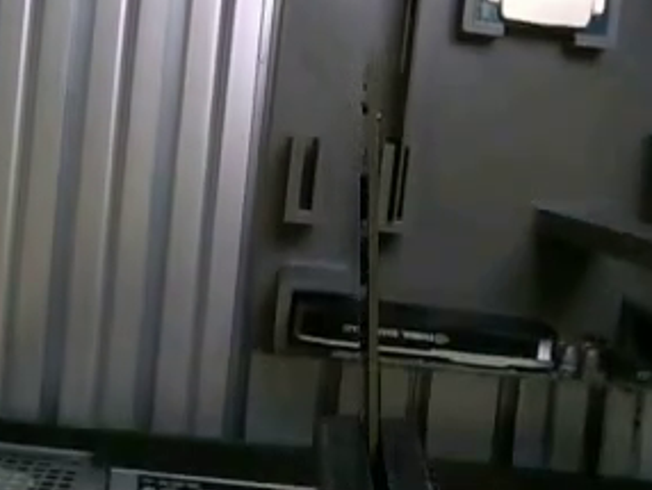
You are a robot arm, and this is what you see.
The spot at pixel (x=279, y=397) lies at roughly 0.388 meters from the camera.
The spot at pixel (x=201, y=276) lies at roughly 0.381 meters from the camera.
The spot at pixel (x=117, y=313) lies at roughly 0.379 meters from the camera.
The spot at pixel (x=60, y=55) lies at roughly 0.367 meters from the camera.
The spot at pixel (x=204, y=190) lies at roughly 0.378 meters from the camera.
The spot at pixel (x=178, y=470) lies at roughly 0.375 meters from the camera.
